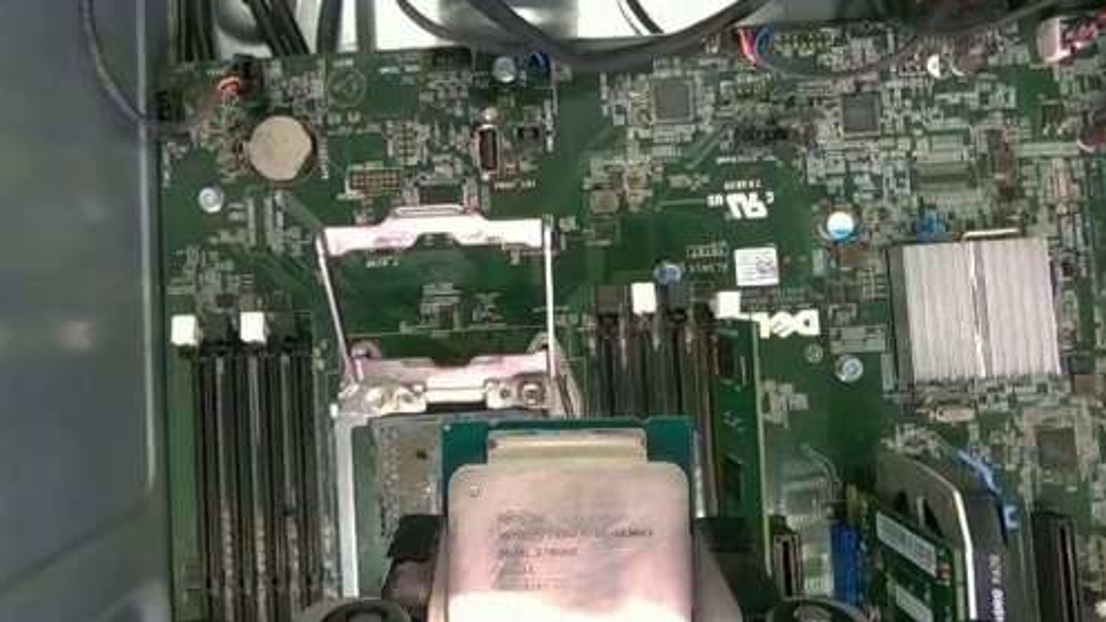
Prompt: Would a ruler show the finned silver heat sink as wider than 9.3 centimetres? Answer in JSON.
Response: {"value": false}

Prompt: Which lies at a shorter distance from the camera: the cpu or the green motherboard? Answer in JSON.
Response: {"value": "cpu"}

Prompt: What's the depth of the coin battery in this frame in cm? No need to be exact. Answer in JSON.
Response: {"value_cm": 27}

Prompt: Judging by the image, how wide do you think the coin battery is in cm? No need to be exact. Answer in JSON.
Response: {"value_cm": 2}

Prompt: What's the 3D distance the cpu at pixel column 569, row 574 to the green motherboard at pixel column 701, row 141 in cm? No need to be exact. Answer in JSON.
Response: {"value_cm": 16}

